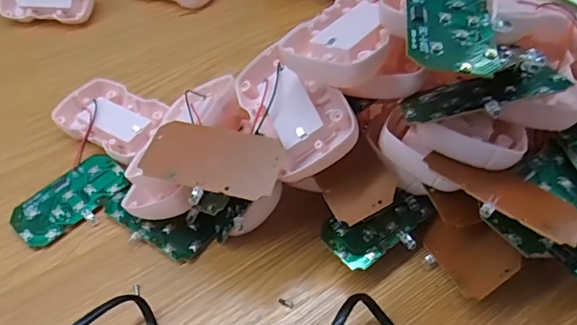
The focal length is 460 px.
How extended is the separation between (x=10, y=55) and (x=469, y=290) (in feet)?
1.386

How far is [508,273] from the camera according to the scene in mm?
237

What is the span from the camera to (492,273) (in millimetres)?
241

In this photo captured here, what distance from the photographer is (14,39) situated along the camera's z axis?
17.14 inches

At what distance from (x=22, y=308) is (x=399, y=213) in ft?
0.743

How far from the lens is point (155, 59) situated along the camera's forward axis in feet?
1.338

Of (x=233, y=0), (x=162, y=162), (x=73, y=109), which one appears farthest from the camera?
(x=233, y=0)

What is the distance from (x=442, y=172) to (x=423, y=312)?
0.281 ft

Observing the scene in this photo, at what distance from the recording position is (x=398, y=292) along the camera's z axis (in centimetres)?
26.8

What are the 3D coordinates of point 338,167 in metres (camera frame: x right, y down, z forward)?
(0.029, 0.003, 0.265)

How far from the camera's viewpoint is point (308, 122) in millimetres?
248

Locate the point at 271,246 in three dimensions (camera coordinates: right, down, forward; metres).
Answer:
(-0.010, 0.052, 0.286)

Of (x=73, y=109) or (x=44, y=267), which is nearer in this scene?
(x=44, y=267)

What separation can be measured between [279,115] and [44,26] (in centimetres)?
31.3

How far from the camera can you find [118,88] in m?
0.362

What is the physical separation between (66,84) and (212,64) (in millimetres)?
123

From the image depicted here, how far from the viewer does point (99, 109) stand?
1.127ft

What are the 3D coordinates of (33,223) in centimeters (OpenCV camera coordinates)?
(-16.2, 3.9, 29.3)

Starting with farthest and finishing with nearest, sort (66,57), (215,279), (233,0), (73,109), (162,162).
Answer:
(233,0), (66,57), (73,109), (215,279), (162,162)

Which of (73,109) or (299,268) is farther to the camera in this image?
(73,109)

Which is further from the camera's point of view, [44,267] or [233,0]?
[233,0]

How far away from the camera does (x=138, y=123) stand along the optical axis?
335mm

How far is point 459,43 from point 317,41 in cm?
7.4
